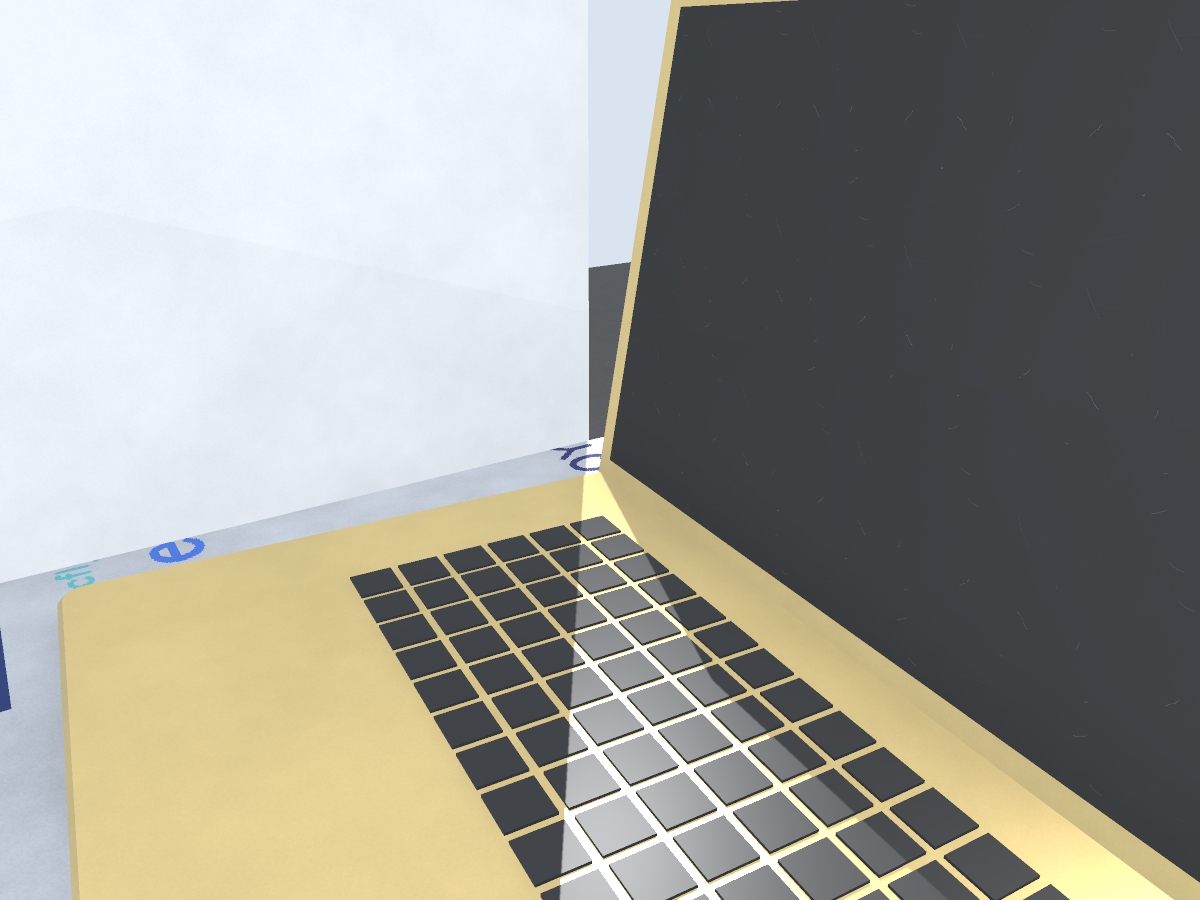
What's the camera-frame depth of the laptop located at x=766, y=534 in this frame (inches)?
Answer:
14.2
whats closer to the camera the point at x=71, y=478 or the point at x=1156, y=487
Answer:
point at x=1156, y=487
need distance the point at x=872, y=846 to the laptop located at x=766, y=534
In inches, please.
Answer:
5.2
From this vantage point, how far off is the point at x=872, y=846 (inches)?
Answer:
9.7
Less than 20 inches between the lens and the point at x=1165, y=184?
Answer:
yes
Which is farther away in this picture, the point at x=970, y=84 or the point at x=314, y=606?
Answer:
point at x=314, y=606
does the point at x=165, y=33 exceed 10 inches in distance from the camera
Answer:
yes
